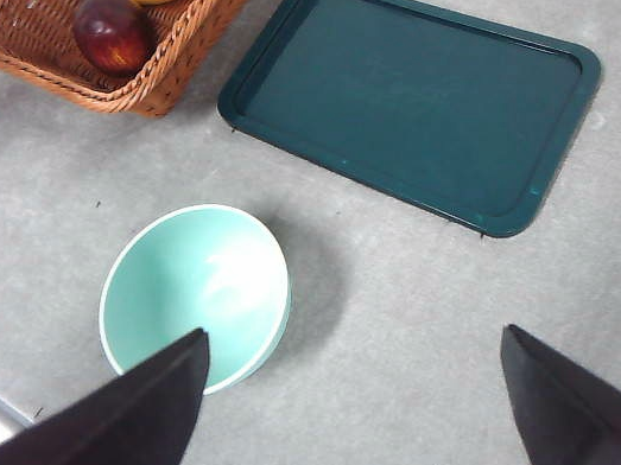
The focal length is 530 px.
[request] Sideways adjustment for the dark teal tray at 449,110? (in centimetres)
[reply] Relative to the jaws, the side-to-side position of the dark teal tray at 449,110 is 7.1 centimetres to the right.
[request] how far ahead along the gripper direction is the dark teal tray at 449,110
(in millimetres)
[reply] Ignoring sideways offset, the dark teal tray at 449,110 is ahead of the fingertips along the tool axis by 298 millimetres.
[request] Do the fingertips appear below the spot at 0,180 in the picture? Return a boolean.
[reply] True.
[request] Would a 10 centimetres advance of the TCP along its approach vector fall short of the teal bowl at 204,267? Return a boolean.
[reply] true
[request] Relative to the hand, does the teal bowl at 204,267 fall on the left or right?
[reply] Horizontally, the teal bowl at 204,267 is offset from the gripper to the left.
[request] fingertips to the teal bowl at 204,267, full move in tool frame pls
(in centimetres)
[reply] Using the gripper's own axes, the move from the fingertips to the teal bowl at 204,267 is 10.9 centimetres to the left, 10.4 centimetres down and 24.5 centimetres forward.
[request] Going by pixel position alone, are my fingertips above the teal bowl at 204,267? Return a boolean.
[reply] False.
